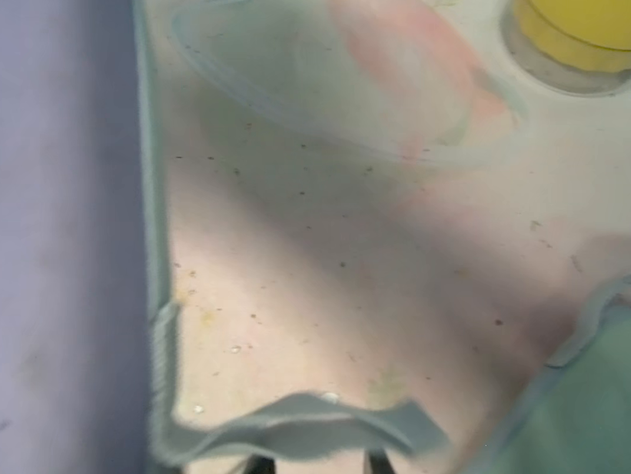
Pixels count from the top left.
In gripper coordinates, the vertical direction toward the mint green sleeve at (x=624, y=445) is down.
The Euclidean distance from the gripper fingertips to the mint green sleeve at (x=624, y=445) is 16.4 cm.
